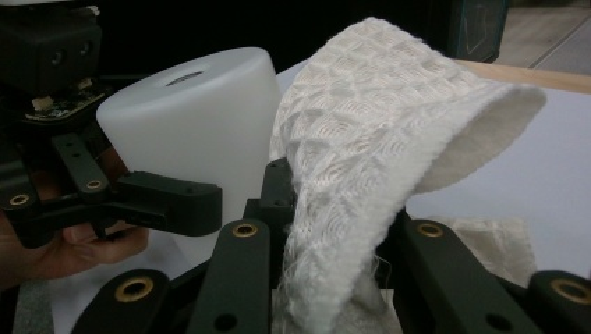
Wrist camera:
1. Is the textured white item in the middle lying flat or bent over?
bent over
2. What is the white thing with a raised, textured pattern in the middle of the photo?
a cloth
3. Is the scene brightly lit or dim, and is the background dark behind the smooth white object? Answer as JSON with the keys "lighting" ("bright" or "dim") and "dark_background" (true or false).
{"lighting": "dim", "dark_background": true}
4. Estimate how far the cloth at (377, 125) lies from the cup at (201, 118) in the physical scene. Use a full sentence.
Measured in 3D, the distance from the cup at (201, 118) to the cloth at (377, 125) is 73 millimetres.
